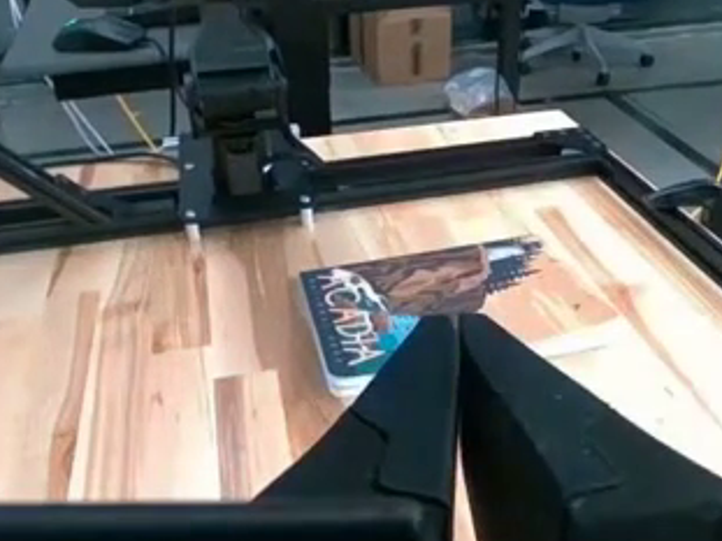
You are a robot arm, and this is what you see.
By my estimate, point [720, 135] is 108.9 in from the camera.
Measured from the camera, point [47, 493] is 18.0 in away.
From the camera's viewpoint, the closer of point [114, 463] and point [66, 337] is point [114, 463].
In this image, the depth of point [444, 254] is roughly 25.4 in.
Seen from the camera, point [614, 193] lies at a depth of 28.9 in.
